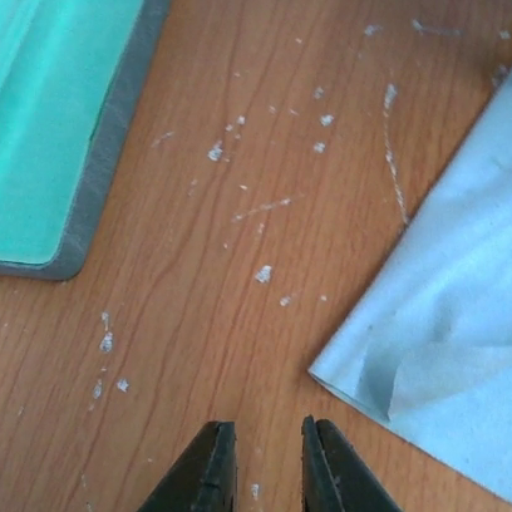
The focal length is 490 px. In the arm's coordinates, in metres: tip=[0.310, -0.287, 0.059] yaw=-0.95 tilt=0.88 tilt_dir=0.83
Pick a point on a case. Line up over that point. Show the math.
Case: at (4, 75)
Going straight down, the gripper lands at: (310, 464)
Offset right in the image ~ -0.127 m
Offset up in the image ~ 0.161 m
Image right, in the arm's axes = (cos(yaw), sin(yaw)) = (cos(-0.95), sin(-0.95)) = (0.582, -0.813)
Image up, in the arm's axes = (-sin(yaw), cos(yaw)) = (0.813, 0.582)
Move = offset right * image right + offset up * image up = -0.127 * (0.582, -0.813) + 0.161 * (0.813, 0.582) = (0.057, 0.197) m
Target = tip + move = (0.310, -0.287) + (0.057, 0.197) = (0.367, -0.090) m
Length of the move = sqrt(0.057**2 + 0.197**2) = 0.205 m
Lined up to begin with (within 0.02 m)? 0.205 >= 0.02, so no
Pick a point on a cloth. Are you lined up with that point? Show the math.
Cloth: at (486, 346)
Going straight down, the gripper lands at: (310, 464)
Offset right in the image ~ 0.053 m
Offset up in the image ~ 0.031 m
Image right, in the arm's axes = (cos(yaw), sin(yaw)) = (cos(-0.95), sin(-0.95)) = (0.582, -0.813)
Image up, in the arm's axes = (-sin(yaw), cos(yaw)) = (0.813, 0.582)
Move = offset right * image right + offset up * image up = 0.053 * (0.582, -0.813) + 0.031 * (0.813, 0.582) = (0.056, -0.025) m
Target = tip + move = (0.310, -0.287) + (0.056, -0.025) = (0.366, -0.312) m
Length of the move = sqrt(0.056**2 + (-0.025)**2) = 0.061 m
Lined up (within 0.02 m)? 0.061 >= 0.02, so no
